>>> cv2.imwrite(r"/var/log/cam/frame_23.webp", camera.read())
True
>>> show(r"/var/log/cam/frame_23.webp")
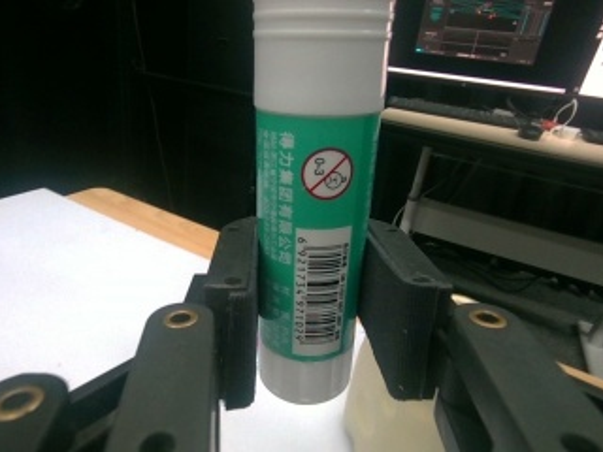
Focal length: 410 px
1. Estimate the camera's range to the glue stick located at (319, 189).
7.9 centimetres.
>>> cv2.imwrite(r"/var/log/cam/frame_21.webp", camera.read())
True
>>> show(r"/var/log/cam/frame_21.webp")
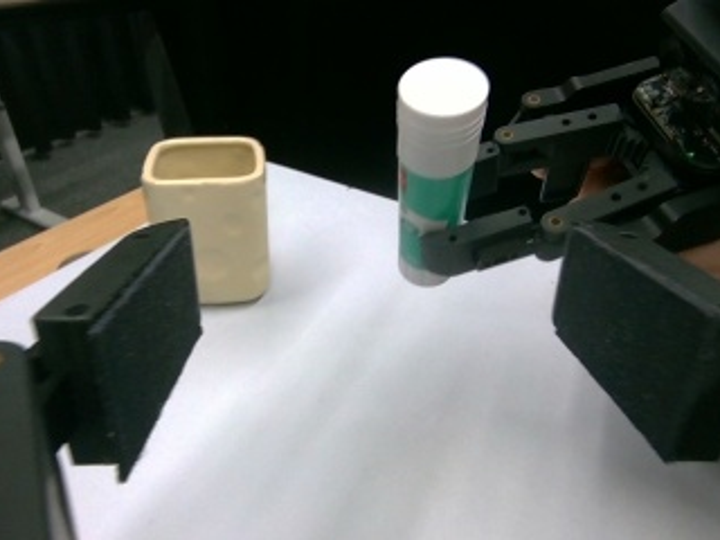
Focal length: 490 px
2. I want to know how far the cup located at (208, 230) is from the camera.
33.1 centimetres.
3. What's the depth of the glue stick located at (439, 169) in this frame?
15.3 centimetres.
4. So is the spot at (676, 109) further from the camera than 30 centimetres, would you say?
No.
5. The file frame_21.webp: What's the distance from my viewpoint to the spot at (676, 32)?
17.3 centimetres.
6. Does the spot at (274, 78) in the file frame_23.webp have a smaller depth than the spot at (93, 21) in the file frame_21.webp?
Yes.
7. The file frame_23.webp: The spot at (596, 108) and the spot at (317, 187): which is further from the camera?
The spot at (596, 108).
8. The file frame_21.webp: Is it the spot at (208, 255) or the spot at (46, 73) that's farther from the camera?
The spot at (46, 73).
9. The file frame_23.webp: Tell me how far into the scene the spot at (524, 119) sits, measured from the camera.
139.6 centimetres.
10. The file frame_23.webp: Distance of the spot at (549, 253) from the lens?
156.1 centimetres.
